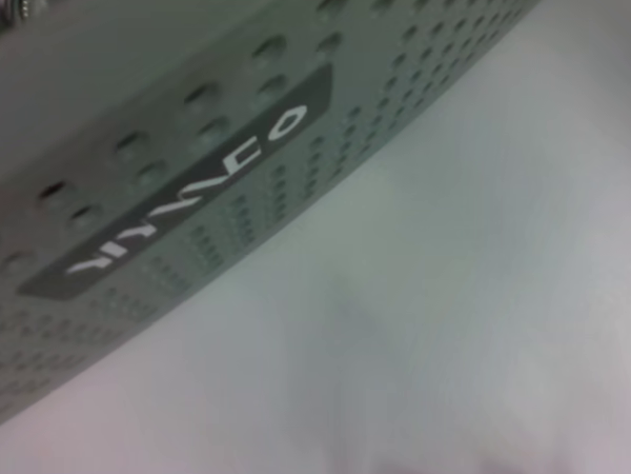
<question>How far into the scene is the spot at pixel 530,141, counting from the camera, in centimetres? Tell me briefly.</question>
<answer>About 22.2 cm from the camera.</answer>
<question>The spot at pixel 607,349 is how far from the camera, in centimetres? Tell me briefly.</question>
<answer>Depth: 20.9 cm.</answer>
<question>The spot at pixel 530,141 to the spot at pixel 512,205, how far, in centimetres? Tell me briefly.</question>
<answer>Roughly 2.4 cm.</answer>
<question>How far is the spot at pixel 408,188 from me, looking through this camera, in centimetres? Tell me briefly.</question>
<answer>That's 21.5 cm.</answer>
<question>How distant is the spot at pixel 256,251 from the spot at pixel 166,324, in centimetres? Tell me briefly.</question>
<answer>My estimate is 3.6 cm.</answer>
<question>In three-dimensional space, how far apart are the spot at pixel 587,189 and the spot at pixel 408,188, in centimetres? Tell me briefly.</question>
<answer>roughly 6.1 cm</answer>
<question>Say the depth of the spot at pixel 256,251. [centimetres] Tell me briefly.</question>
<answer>About 20.6 cm from the camera.</answer>
